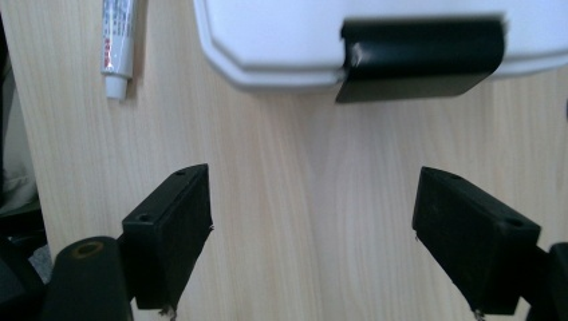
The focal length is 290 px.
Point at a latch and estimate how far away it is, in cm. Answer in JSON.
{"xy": [422, 56], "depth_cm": 11.6}
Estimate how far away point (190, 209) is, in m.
0.083
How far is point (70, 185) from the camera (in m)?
0.243
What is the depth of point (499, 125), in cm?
28.3
